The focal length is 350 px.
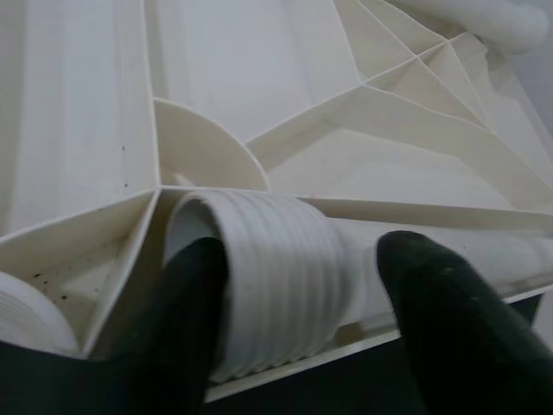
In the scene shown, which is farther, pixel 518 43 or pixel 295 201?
pixel 518 43

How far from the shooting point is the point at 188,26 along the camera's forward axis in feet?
0.50

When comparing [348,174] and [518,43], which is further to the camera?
[518,43]

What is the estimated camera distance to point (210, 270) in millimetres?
80

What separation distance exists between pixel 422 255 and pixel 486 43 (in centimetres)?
31.6

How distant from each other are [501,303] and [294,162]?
10.6 centimetres

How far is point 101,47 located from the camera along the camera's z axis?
0.424ft

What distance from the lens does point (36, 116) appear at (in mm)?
112

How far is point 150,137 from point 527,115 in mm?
330

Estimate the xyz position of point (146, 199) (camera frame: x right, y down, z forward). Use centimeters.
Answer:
(-3.8, -0.2, 10.1)

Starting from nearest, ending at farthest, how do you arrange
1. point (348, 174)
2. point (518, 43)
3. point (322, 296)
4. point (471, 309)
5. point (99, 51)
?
1. point (471, 309)
2. point (322, 296)
3. point (99, 51)
4. point (348, 174)
5. point (518, 43)

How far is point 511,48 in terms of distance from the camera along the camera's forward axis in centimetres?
33.5

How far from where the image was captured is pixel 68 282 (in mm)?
102

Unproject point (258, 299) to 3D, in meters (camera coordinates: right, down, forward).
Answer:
(-0.005, 0.021, 0.080)

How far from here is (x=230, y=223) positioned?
0.258 ft

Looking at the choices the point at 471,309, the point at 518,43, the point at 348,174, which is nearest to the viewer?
the point at 471,309

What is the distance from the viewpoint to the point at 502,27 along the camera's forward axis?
1.069 ft

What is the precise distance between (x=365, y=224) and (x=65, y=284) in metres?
0.09

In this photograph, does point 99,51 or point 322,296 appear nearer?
point 322,296

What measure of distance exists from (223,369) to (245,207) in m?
0.04

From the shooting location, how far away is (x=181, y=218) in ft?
0.31

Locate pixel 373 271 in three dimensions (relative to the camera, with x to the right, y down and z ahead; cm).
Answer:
(2.6, 1.8, 9.9)

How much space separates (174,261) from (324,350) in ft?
0.17
